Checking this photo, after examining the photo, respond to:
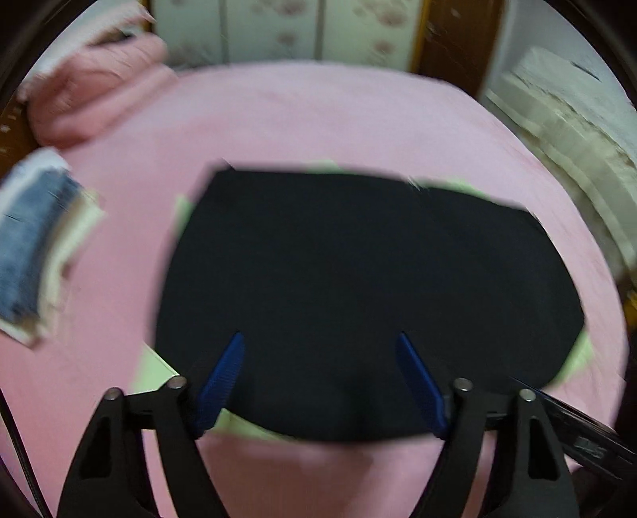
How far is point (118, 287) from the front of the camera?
9.44 inches

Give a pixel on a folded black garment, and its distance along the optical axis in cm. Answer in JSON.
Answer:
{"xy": [358, 286], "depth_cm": 21.7}

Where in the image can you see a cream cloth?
(569, 131)

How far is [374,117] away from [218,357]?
2.004 ft

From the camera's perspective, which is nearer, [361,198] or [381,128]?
[361,198]

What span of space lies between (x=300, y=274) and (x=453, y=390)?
0.556 ft

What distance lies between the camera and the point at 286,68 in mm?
838

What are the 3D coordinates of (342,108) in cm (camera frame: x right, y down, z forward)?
(6.5, -41.1, 52.4)

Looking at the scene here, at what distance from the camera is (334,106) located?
0.530 metres

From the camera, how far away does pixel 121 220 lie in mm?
298

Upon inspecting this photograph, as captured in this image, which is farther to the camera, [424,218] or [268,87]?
[268,87]

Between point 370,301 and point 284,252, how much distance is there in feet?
0.306

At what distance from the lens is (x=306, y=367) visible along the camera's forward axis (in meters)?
0.179

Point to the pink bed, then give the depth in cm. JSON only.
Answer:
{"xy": [299, 119], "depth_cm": 47.5}

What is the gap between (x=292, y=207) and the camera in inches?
10.58

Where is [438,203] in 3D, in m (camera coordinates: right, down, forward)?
(0.161, -0.089, 0.287)

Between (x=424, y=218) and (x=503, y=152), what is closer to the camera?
(x=424, y=218)

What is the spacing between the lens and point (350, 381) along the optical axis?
0.175 meters

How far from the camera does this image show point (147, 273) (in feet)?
0.833

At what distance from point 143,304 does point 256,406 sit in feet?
0.599

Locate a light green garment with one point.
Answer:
(153, 369)
